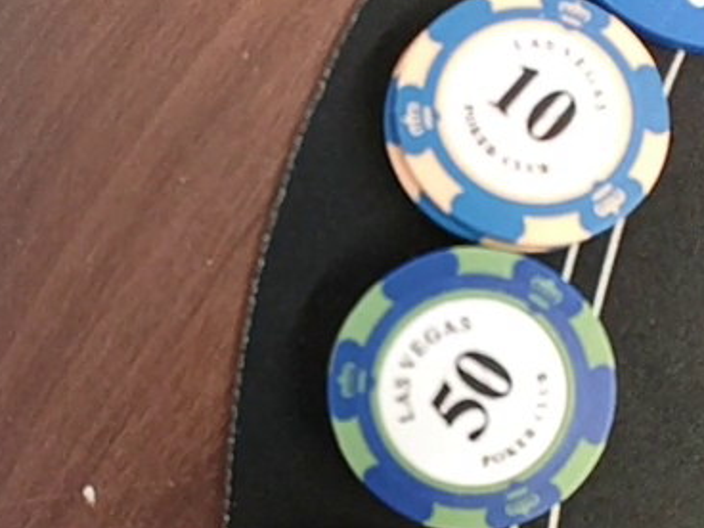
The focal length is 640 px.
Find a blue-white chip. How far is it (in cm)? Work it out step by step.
Location: (471, 368)
Edge pixels: (328, 390), (615, 390)
Size in the image = 615 - 328 = 287 px
Actual size ≈ 4.0 cm
Distance from the camera = focal length * actual size / size in the image = 640 * 4.0 / 287 = 8.9 cm
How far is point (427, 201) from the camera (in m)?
0.091
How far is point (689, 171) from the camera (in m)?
0.092
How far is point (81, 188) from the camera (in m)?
0.110
